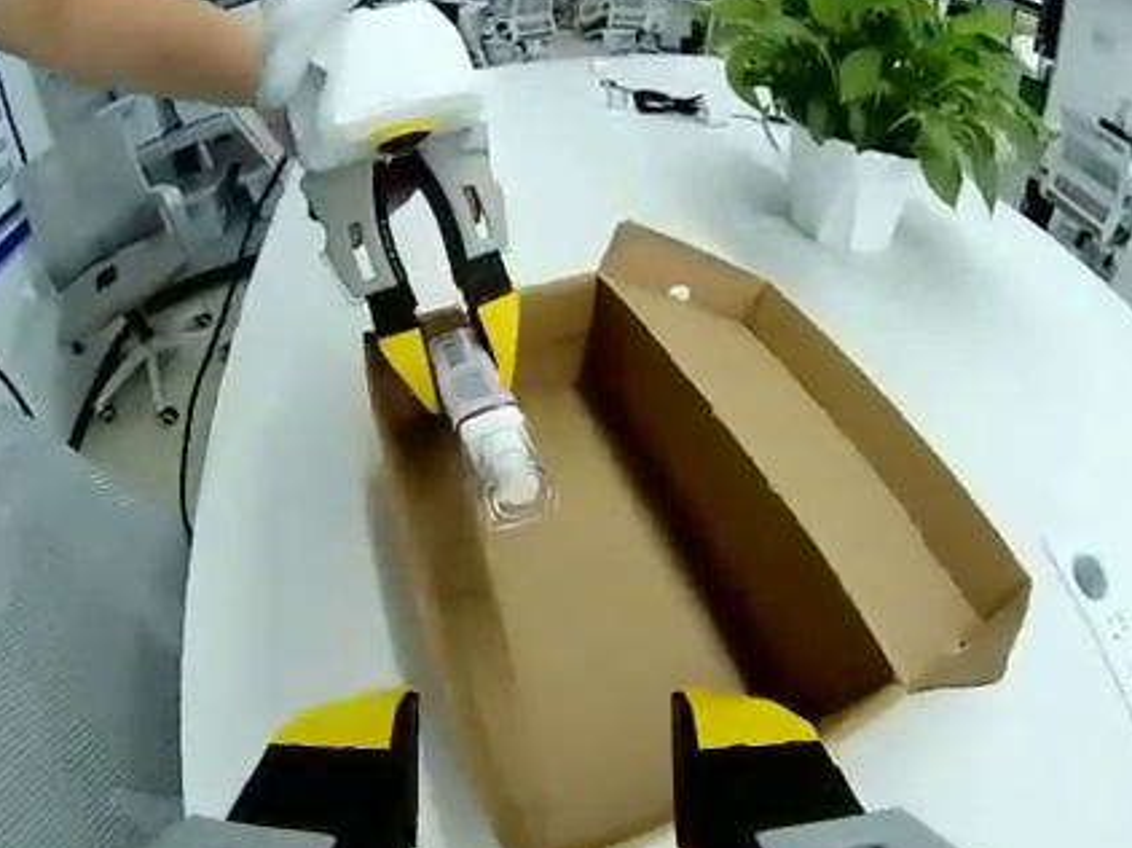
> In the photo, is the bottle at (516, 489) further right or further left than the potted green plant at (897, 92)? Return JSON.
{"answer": "left"}
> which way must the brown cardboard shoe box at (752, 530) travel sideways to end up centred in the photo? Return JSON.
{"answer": "left"}
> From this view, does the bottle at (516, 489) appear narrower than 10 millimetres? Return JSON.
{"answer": false}
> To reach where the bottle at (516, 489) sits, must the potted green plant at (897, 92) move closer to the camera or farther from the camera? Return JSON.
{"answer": "closer"}
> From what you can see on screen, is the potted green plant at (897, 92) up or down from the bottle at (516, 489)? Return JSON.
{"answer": "up"}
